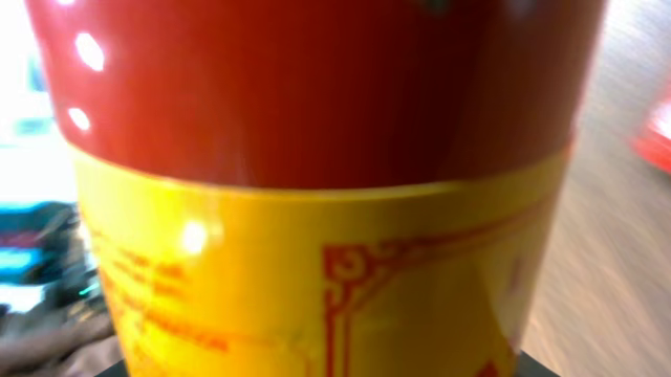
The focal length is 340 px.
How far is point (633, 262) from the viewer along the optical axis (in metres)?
0.167

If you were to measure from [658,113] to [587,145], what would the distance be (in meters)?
0.030

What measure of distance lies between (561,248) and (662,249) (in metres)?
0.041

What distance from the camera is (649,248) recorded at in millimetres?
164

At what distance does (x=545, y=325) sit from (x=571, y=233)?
2.22 inches

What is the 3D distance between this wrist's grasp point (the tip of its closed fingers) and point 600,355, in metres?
0.172

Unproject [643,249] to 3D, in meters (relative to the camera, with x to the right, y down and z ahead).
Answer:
(0.152, 0.031, 0.165)

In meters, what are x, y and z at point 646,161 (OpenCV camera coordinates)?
(0.153, -0.012, 0.164)

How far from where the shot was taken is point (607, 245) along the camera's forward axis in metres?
0.175

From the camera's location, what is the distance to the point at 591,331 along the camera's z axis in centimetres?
18.0

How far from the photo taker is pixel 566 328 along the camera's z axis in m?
0.188

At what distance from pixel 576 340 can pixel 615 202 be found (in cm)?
7.8

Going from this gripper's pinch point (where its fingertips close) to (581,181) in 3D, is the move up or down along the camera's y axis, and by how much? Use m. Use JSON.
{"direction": "up", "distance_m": 0.038}

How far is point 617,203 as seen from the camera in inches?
6.78

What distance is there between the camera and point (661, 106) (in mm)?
160

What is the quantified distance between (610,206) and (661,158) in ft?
0.105

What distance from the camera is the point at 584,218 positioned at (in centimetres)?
18.2

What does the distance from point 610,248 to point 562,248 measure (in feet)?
0.071

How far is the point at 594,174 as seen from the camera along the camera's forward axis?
7.05 inches

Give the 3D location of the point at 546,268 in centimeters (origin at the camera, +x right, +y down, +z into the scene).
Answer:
(12.4, 4.7, 19.6)

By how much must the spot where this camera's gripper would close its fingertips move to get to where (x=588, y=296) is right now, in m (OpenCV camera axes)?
(0.138, 0.024, 0.086)
